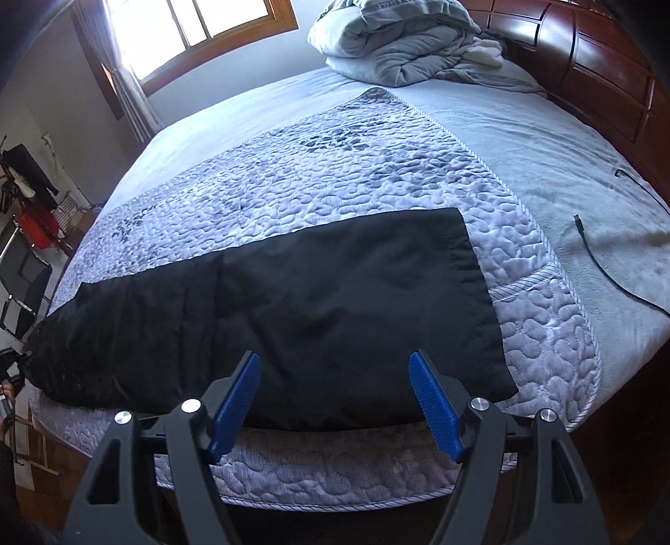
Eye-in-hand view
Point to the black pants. (293, 302)
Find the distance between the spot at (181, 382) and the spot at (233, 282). My estimate is 13.4 cm.
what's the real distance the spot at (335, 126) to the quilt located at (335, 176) About 25.3 cm apart.
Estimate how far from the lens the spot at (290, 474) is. About 18.4 cm from the camera.
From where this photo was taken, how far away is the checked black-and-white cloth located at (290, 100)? I can't tell, because I don't see any checked black-and-white cloth.
